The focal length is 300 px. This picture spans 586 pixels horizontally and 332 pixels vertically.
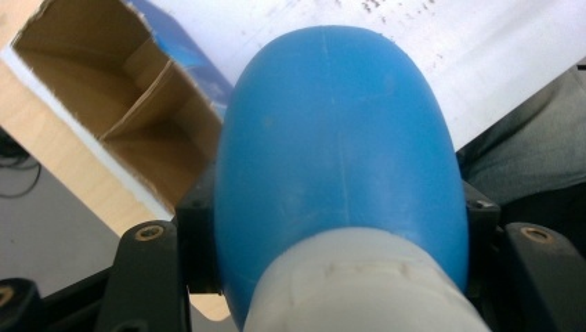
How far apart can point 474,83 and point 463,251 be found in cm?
40.4

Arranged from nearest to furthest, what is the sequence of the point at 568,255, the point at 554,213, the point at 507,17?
the point at 568,255
the point at 507,17
the point at 554,213

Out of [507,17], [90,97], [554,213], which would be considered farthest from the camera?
[554,213]

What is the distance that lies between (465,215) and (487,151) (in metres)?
0.589

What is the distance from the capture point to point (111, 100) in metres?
0.321

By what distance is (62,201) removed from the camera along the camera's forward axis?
119.4 centimetres

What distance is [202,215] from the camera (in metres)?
0.081

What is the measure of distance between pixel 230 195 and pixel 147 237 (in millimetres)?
23

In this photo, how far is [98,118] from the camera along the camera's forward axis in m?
0.280

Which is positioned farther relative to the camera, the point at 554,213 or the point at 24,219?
the point at 24,219

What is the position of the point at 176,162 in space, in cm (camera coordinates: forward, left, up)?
(34.3, 13.4, 0.4)

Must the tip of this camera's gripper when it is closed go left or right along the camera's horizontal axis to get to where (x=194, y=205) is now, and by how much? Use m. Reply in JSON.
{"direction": "left", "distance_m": 0.037}

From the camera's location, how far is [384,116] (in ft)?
0.233

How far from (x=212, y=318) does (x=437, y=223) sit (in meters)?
0.535

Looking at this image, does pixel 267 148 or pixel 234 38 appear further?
pixel 234 38

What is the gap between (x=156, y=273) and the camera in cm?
6.2

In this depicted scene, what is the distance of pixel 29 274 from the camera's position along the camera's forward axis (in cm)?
128.2

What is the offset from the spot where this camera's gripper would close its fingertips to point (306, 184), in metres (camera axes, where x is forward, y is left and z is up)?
(-0.045, 0.007, 0.003)

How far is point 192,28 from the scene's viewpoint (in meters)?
0.388

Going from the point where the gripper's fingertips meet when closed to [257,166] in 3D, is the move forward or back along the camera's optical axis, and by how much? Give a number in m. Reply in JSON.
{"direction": "back", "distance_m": 0.042}

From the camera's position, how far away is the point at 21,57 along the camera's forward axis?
25.2cm

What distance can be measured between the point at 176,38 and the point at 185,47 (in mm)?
16

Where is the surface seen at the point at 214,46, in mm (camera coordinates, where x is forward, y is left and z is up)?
(393, 103, 158)

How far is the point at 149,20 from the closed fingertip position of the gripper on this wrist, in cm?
23.8

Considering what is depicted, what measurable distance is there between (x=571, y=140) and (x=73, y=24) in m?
0.714

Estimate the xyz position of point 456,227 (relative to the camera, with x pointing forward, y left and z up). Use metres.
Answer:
(0.073, -0.040, -0.015)

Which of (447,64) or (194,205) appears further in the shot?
(447,64)
